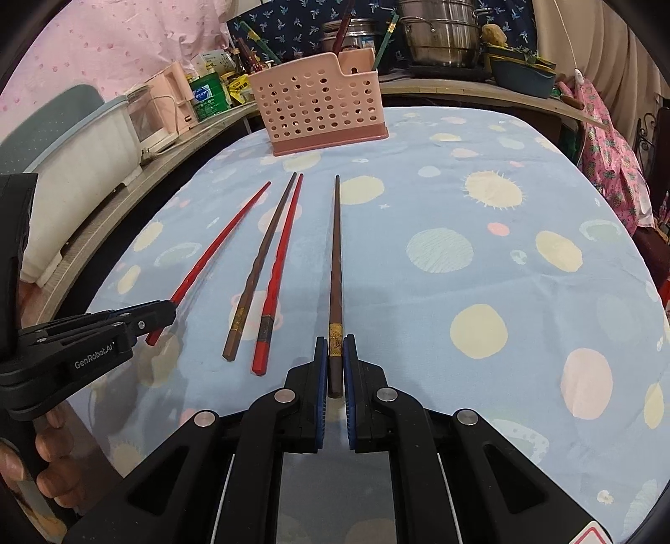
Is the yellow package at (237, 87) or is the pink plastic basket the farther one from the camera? the yellow package
